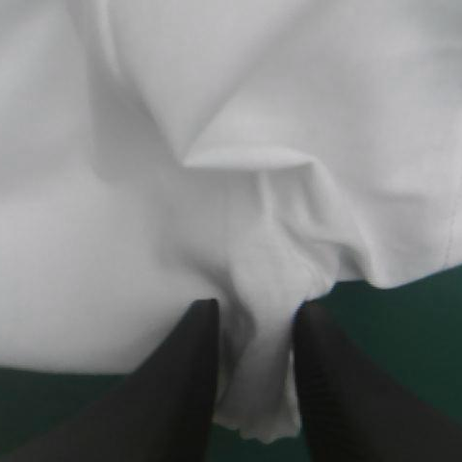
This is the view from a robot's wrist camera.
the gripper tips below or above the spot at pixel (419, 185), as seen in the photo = below
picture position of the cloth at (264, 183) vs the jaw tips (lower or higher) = higher
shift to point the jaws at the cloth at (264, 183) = 3 mm right, 37 mm up
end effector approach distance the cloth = 13 mm
